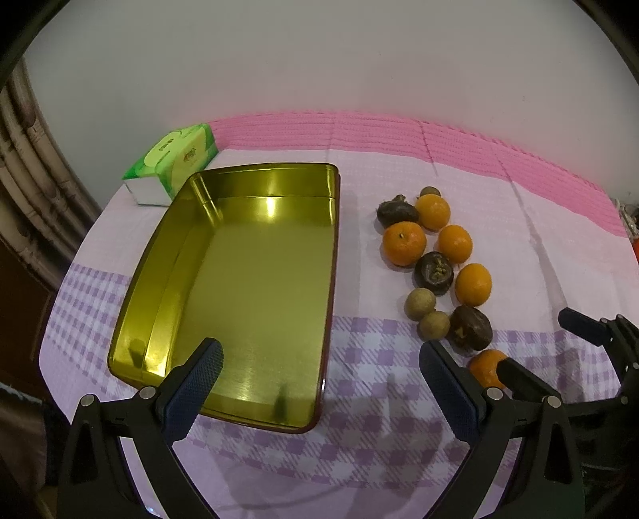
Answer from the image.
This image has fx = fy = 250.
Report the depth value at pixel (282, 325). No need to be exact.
20 cm from the camera.
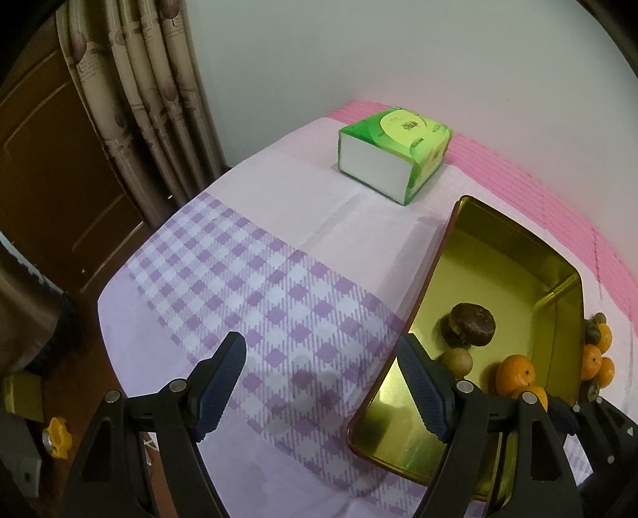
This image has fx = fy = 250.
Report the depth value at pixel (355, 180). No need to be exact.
28 cm from the camera.
